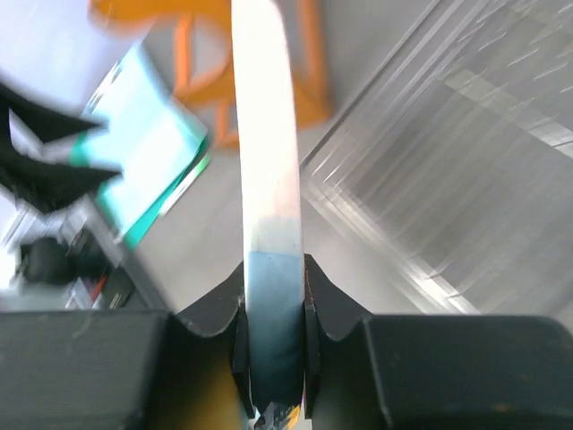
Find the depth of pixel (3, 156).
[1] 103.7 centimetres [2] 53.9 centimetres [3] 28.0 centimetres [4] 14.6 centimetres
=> [3]
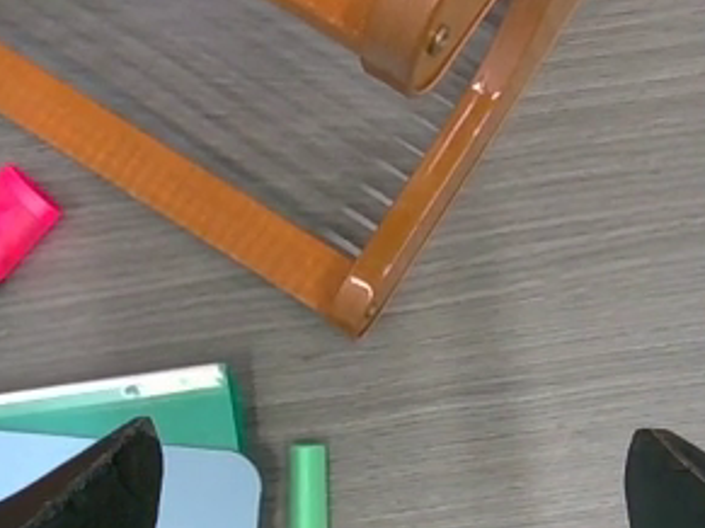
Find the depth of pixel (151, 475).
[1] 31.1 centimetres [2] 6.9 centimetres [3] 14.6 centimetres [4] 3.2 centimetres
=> [3]
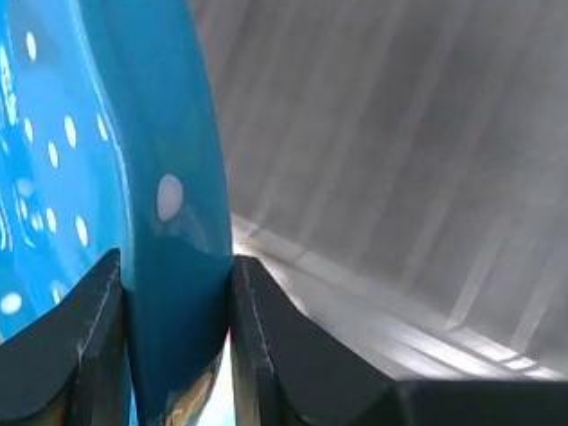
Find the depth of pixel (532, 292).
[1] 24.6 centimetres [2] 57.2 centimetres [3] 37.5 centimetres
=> [3]
